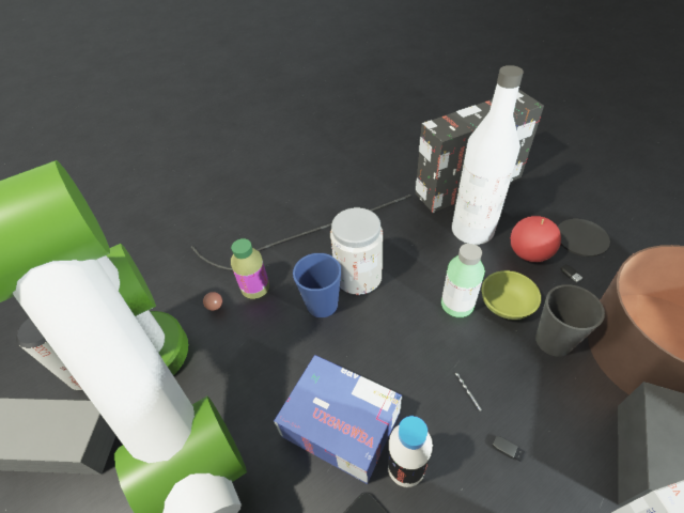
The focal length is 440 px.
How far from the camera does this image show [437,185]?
798 millimetres

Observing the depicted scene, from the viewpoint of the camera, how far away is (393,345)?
670 mm

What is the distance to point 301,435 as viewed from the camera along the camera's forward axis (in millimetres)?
535

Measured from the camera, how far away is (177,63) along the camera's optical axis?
131.5cm

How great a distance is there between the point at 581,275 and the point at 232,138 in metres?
0.79

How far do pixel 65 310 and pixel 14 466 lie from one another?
0.34 meters

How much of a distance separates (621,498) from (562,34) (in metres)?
1.26

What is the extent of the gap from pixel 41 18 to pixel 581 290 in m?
1.96

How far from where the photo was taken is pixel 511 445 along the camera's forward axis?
56.1 cm

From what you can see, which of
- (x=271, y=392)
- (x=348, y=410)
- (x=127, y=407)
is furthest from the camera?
(x=271, y=392)

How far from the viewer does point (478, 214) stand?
73.7cm

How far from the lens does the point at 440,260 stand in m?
0.77

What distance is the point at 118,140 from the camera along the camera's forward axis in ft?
3.51

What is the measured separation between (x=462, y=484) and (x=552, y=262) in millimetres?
403

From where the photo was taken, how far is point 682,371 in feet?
1.69

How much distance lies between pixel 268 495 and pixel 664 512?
1.406 feet

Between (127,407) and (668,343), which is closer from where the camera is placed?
(127,407)

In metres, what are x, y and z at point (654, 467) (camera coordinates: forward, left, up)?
(0.473, -0.334, -0.225)

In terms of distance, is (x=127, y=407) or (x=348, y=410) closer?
(x=127, y=407)

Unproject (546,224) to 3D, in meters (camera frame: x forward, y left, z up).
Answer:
(0.716, -0.331, 0.051)

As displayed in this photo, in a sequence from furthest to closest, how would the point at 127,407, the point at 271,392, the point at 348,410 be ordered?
1. the point at 271,392
2. the point at 348,410
3. the point at 127,407

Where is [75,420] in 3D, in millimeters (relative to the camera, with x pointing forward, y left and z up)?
(565, 340, -209)
